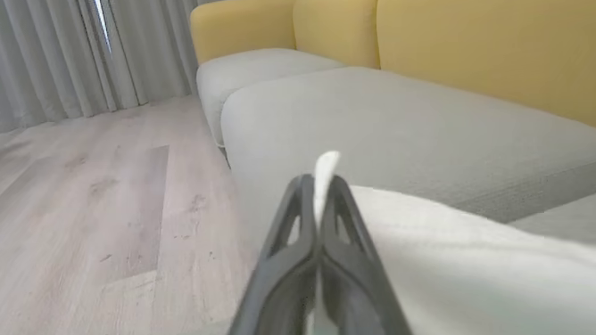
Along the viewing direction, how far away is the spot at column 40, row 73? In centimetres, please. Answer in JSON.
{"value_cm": 317}
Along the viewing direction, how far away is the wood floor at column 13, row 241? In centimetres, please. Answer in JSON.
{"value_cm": 144}
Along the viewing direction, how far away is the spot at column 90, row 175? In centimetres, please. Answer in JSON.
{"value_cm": 197}
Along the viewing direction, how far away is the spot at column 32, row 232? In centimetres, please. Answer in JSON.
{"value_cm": 148}
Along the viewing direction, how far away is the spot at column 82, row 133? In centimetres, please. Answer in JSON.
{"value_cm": 280}
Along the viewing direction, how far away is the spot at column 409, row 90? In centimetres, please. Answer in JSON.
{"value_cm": 104}
